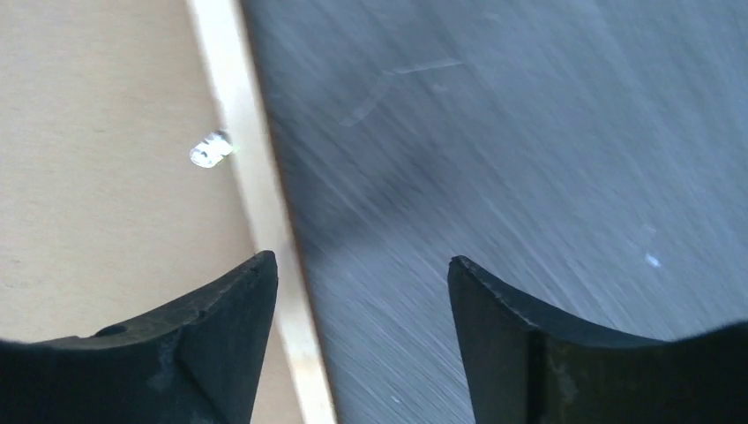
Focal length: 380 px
Query: I'd like to know the width of the metal clip at (209, 150).
Result: 1.1 cm
Query: How big is the metal clip at (209, 150) along its longest side?
Result: 1.8 cm
